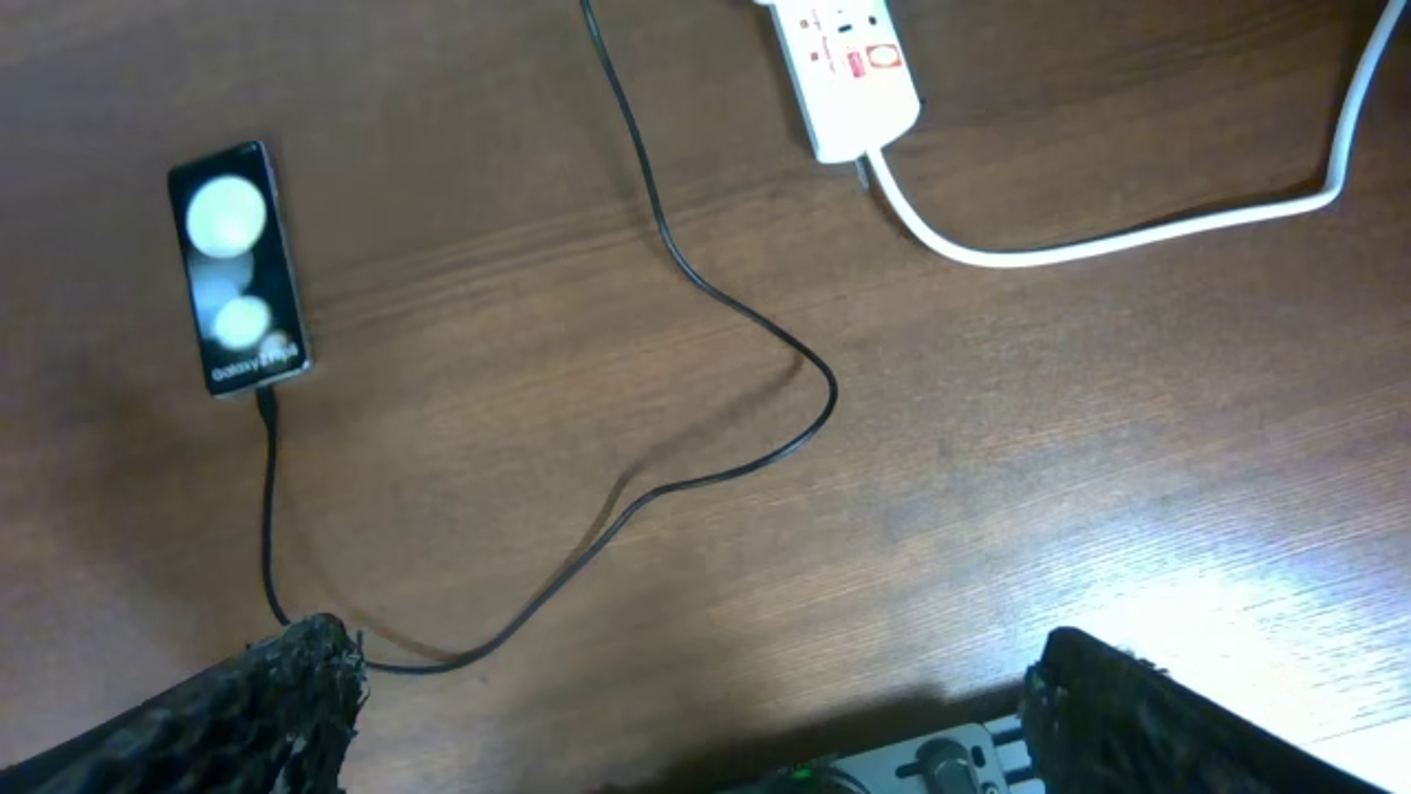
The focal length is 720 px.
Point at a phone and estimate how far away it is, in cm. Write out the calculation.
Position in the image: (252, 340)
Endpoints: (188, 278), (288, 258)
Size in the image = sqrt((288 - 188)**2 + (278 - 258)**2) = 102 px
Actual size ~ 7.0 cm
Distance from the camera = focal length * actual size / size in the image = 720 * 7.0 / 102 = 49.4 cm
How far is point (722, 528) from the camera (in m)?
0.422
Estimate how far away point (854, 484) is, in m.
0.420
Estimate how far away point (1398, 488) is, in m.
0.400
